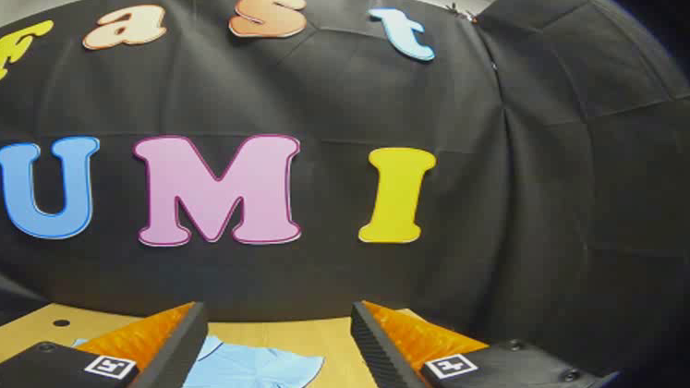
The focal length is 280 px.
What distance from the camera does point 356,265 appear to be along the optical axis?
73.5 centimetres

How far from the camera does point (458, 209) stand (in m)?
0.804

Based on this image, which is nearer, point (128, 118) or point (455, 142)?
point (128, 118)

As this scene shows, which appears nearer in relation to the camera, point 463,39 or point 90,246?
point 90,246

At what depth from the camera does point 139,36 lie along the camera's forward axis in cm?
43.3

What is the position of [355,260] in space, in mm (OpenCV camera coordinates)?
(32, 200, 730)

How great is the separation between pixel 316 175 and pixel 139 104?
0.463 metres

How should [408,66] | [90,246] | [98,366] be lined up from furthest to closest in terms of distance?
[408,66], [90,246], [98,366]

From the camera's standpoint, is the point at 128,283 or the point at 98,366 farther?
the point at 128,283

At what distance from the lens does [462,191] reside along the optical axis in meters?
0.796

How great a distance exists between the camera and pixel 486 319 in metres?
0.760

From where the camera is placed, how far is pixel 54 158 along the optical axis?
1.254ft

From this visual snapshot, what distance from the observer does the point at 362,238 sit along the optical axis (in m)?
0.719

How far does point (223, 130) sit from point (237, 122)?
37 mm

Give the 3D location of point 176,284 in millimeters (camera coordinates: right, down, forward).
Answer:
(-409, 262, 572)

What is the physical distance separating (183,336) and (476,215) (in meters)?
0.871

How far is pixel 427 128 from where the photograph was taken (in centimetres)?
72.5

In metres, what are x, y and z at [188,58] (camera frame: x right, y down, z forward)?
(-0.328, -0.362, 0.488)

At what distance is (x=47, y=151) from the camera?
366 millimetres

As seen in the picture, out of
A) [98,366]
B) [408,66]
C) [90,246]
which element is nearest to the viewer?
[98,366]

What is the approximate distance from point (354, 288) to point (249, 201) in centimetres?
40.4

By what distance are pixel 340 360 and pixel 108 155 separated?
77.0 cm

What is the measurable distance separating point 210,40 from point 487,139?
2.739ft
